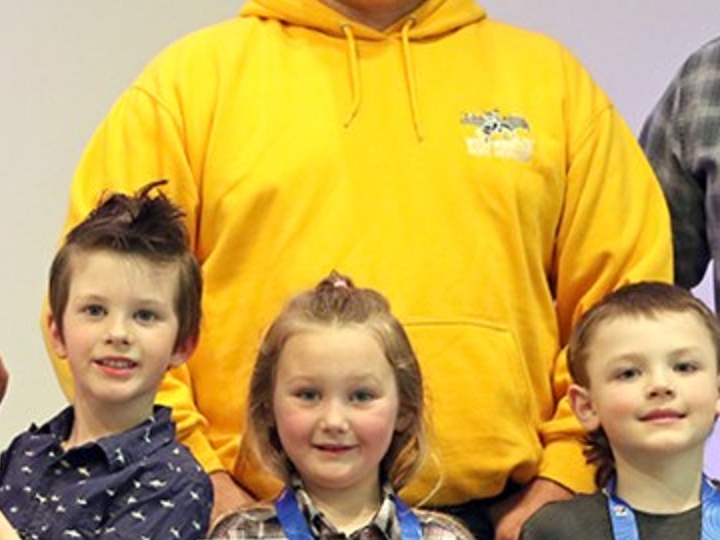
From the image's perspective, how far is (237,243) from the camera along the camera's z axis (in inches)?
117

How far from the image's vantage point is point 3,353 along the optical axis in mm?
3780

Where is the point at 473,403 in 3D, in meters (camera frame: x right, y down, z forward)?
(0.15, 0.18, 2.93)

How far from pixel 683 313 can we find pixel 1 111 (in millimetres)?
1493

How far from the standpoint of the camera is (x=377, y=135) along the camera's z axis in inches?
119

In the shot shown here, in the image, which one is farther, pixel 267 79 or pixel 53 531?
pixel 267 79

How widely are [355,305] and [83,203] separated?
0.50 metres

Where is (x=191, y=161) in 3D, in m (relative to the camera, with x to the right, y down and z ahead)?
(-0.23, -0.15, 3.02)

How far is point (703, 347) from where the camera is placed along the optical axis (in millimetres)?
2714

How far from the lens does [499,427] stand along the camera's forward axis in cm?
293

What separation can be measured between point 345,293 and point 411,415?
168 mm

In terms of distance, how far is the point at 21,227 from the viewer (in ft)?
12.4

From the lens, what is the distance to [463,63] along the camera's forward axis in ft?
10.2

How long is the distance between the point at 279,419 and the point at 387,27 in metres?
0.72

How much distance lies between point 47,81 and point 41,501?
1.34m

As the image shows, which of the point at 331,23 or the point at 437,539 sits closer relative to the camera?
the point at 437,539

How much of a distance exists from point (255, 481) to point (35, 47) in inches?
48.0

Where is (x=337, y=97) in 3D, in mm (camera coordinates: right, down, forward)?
(-31, -236, 3035)

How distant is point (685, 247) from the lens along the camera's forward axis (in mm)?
3334

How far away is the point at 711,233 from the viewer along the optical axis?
328 cm
